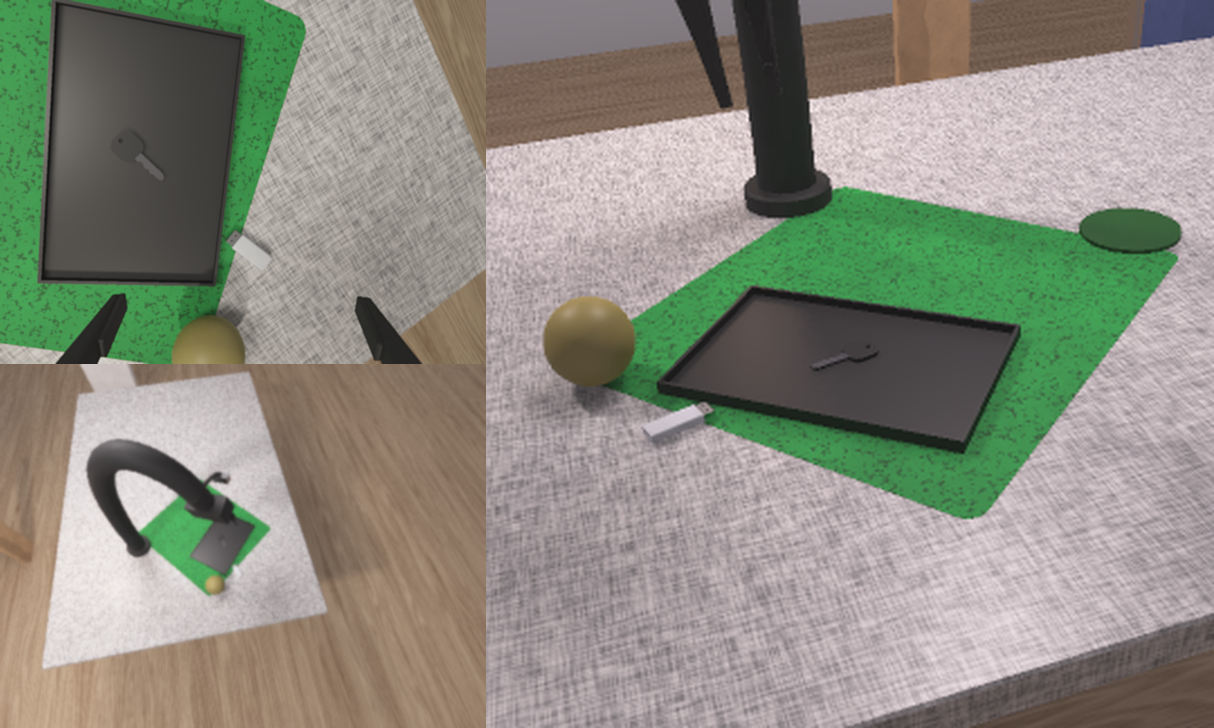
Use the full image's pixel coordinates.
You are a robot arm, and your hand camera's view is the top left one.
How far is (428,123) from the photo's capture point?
1.227 ft

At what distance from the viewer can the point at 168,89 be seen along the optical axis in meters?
0.305

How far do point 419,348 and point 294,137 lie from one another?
1.597m

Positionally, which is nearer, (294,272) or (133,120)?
(133,120)

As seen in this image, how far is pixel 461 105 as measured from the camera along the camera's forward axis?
1396 millimetres

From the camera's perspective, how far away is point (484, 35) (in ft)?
4.498

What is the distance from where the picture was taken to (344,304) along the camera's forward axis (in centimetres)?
38.4

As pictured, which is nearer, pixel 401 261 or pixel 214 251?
pixel 214 251

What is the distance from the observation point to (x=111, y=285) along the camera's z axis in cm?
32.3

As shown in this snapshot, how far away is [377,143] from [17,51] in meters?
0.336

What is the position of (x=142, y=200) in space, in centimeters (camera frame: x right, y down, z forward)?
(-9.1, 1.7, 31.5)

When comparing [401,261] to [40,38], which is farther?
[401,261]

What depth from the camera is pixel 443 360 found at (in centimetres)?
157.6

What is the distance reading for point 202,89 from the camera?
31.2 centimetres

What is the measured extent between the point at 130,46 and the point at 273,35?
0.127 metres

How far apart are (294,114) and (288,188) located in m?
0.072

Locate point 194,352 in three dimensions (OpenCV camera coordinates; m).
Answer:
(-0.040, 0.142, 0.291)

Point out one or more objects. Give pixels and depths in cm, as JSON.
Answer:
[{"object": "key", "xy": [133, 151], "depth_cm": 30.3}, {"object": "ball", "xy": [209, 343], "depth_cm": 29.4}, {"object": "tray", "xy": [178, 133], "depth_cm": 31.3}, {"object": "plug", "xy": [248, 249], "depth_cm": 34.0}]
